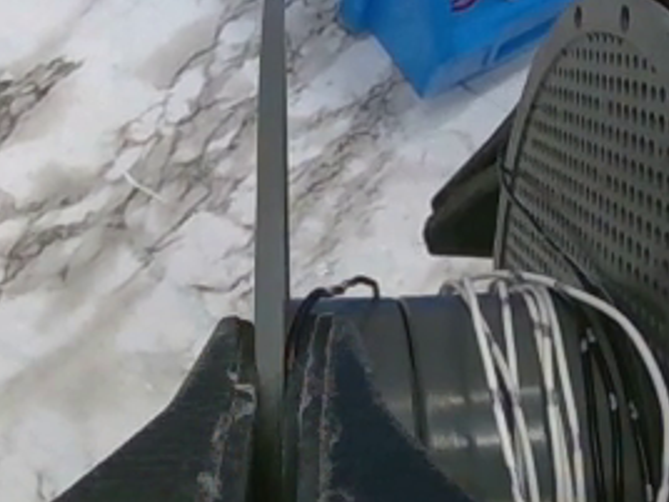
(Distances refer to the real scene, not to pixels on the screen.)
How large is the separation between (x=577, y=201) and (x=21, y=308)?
1.147ft

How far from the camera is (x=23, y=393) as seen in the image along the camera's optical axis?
48.1 centimetres

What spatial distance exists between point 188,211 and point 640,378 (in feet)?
1.236

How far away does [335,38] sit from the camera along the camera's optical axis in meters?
0.575

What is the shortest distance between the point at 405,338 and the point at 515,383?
1.9cm

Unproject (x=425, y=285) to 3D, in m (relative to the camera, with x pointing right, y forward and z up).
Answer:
(0.044, 0.530, -0.017)

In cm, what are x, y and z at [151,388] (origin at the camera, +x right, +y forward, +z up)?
(-8.2, 49.0, -6.1)

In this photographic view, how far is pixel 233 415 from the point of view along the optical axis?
0.344 ft

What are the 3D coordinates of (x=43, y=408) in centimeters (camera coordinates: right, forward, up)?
(-12.8, 48.0, -6.9)

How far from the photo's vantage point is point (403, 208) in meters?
0.543

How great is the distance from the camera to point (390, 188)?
0.546m

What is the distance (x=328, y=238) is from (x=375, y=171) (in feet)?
0.149

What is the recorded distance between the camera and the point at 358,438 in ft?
0.323

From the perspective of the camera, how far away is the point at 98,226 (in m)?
0.515

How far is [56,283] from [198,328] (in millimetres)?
69

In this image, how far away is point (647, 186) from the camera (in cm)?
17.4

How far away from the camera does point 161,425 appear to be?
0.102m
